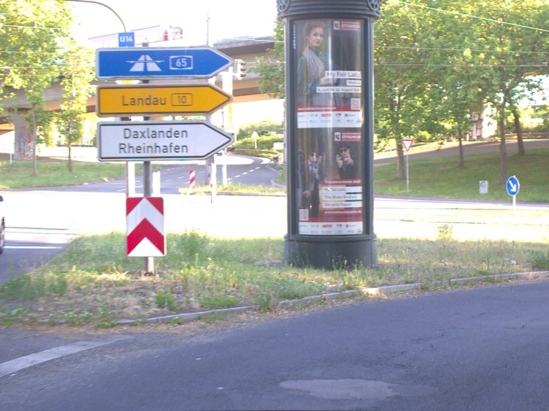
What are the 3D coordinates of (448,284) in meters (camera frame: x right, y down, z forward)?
(2.57, 1.16, 17.39)

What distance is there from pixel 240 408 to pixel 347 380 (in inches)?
64.6

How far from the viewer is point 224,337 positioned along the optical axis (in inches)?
465

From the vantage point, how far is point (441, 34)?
6391cm

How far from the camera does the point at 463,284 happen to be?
17749 mm

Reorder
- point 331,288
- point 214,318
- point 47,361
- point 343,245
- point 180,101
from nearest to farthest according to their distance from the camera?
point 47,361, point 214,318, point 180,101, point 331,288, point 343,245

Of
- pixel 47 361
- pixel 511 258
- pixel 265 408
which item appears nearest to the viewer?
pixel 265 408

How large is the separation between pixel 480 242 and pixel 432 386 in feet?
50.9

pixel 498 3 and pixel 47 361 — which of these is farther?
pixel 498 3

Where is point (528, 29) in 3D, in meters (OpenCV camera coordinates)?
(13.57, -9.36, 62.85)

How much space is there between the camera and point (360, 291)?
15.7 meters

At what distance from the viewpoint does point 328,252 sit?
18.6 m

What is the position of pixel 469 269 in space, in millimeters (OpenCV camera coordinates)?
(3214, 1048, 19408)

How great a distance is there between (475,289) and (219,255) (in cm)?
471

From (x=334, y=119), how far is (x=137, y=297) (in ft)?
20.0

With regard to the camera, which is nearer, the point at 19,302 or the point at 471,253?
the point at 19,302

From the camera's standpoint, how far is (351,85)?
18.6m

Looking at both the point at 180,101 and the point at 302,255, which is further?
the point at 302,255

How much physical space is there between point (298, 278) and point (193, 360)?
6762 millimetres

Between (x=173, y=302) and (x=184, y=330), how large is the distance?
594mm

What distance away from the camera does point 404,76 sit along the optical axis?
6595 cm

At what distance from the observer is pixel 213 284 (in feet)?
46.9

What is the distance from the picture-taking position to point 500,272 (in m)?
19.1
